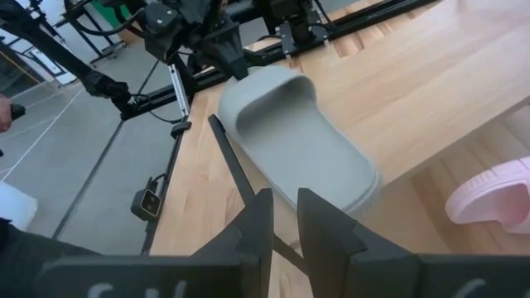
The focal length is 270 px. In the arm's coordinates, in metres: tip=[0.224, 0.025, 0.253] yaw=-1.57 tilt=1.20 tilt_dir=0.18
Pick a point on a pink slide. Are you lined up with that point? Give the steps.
Pink slide: pixel (490, 198)
Spot straight below the gripper: (349, 291)
Gap right in the picture: about 0.138 m
Gap up in the picture: about 0.085 m
Picture right, in the arm's axes = (cos(yaw), sin(yaw)) = (cos(-1.57), sin(-1.57)) = (0.001, -1.000)
Picture up, in the arm's axes = (-sin(yaw), cos(yaw)) = (1.000, 0.001)
Move = gap right * picture right + gap up * picture up = 0.138 * (0.001, -1.000) + 0.085 * (1.000, 0.001) = (0.085, -0.138) m
Target = tip + move = (0.224, 0.025) + (0.085, -0.138) = (0.309, -0.113) m
Distance to move = sqrt(0.085^2 + (-0.138)^2) = 0.162 m
Lined up (within 0.02 m)? 0.162 >= 0.02, so no
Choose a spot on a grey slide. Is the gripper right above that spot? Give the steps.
Grey slide: pixel (304, 156)
Spot straight below the gripper: (349, 291)
Gap right in the picture: about -0.011 m
Gap up in the picture: about 0.106 m
Picture right, in the arm's axes = (cos(yaw), sin(yaw)) = (cos(-1.57), sin(-1.57)) = (0.001, -1.000)
Picture up, in the arm's axes = (-sin(yaw), cos(yaw)) = (1.000, 0.001)
Move = gap right * picture right + gap up * picture up = -0.011 * (0.001, -1.000) + 0.106 * (1.000, 0.001) = (0.106, 0.011) m
Target = tip + move = (0.224, 0.025) + (0.106, 0.011) = (0.330, 0.036) m
Distance to move = sqrt(0.106^2 + 0.011^2) = 0.107 m
Lined up (within 0.02 m)? 0.107 >= 0.02, so no
